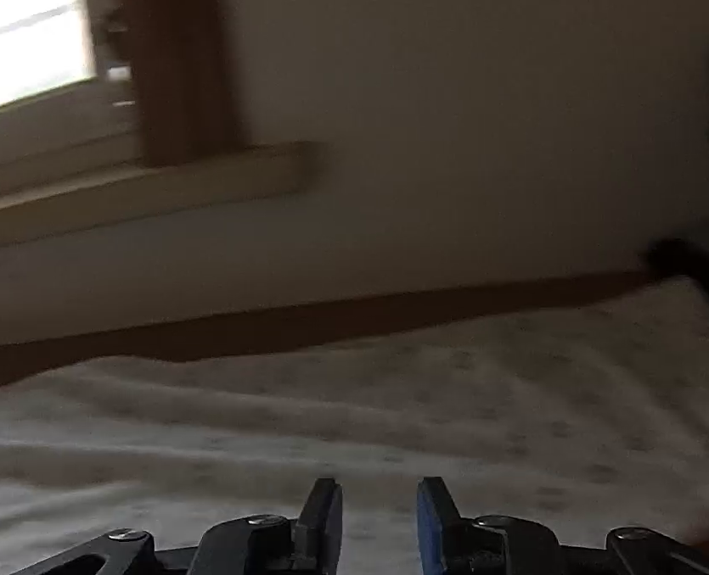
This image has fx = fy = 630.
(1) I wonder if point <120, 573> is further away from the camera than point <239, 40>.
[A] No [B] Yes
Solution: [A] No
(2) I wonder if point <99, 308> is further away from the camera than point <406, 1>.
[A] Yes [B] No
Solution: [A] Yes
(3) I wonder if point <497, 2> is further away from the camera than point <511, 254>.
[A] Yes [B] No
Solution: [B] No
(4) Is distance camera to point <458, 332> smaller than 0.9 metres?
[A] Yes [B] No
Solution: [A] Yes
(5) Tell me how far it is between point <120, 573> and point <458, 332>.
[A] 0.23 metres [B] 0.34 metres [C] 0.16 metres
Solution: [B] 0.34 metres
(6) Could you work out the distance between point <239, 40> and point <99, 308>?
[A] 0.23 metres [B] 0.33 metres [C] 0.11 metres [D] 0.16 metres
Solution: [A] 0.23 metres
